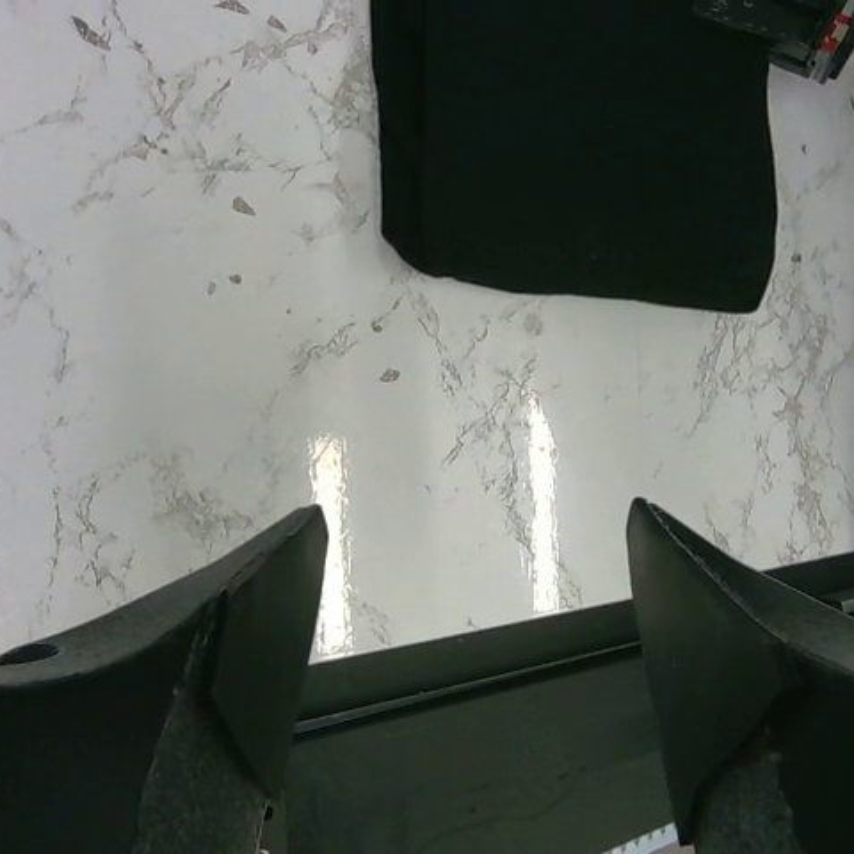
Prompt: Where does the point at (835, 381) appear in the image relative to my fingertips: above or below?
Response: above

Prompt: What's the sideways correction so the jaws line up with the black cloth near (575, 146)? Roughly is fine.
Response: 56 mm right

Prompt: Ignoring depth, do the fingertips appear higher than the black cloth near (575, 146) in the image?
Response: no

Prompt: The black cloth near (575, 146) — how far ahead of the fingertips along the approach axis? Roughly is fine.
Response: about 294 mm

